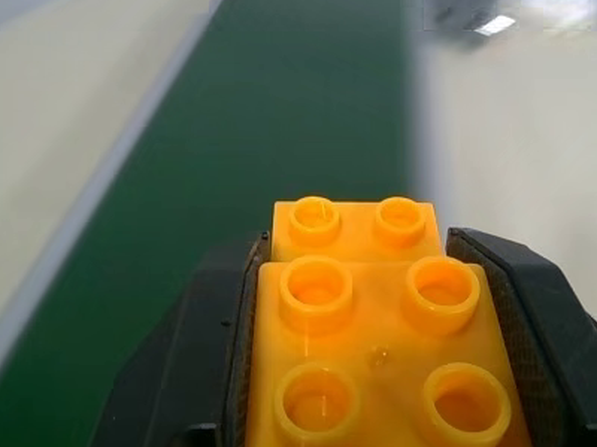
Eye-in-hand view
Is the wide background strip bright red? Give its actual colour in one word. Green
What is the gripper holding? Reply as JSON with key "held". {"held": "orange-yellow studded toy block"}
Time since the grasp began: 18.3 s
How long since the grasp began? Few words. 18.3 s
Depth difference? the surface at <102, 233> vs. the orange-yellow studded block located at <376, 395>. Roughly 7.1 centimetres.
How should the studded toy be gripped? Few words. Firmly, by its flat sides
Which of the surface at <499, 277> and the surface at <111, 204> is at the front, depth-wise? Closer: the surface at <499, 277>
